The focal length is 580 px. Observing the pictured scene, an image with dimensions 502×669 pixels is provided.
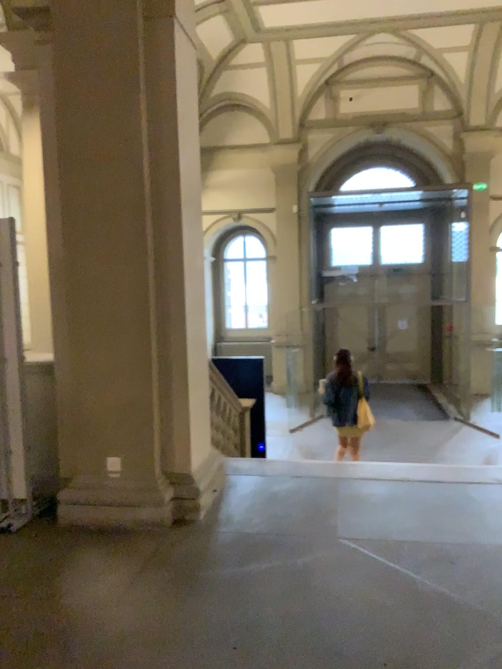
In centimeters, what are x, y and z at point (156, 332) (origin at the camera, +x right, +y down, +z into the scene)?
(-59, -1, 359)

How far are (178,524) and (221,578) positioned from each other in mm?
747

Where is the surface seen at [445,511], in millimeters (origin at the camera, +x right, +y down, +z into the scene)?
(1252, 1139, 3730)

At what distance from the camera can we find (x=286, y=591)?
277 centimetres

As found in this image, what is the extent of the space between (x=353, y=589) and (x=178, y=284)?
2.00m

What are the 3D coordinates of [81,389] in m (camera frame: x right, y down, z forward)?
(-1.08, 0.35, 3.68)

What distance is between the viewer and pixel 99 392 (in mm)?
3647

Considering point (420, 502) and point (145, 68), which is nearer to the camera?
point (145, 68)

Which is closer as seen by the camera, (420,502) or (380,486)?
(420,502)

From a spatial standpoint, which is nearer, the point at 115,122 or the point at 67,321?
the point at 115,122

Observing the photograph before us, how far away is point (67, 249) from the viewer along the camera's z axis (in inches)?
144

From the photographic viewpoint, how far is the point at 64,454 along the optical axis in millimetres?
3821

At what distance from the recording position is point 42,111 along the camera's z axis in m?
3.71

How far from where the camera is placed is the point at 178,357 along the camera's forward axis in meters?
3.67

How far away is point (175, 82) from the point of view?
3560mm

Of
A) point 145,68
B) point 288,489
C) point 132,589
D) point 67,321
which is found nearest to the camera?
point 132,589

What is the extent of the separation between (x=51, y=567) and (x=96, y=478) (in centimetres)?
67

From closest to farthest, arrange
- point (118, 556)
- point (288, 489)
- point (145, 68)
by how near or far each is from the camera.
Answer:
point (118, 556) → point (145, 68) → point (288, 489)

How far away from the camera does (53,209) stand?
3718mm

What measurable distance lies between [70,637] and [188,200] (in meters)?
2.46

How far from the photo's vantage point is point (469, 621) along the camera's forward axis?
2512 millimetres

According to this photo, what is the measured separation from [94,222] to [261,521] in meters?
2.12

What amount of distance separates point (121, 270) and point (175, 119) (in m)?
0.99
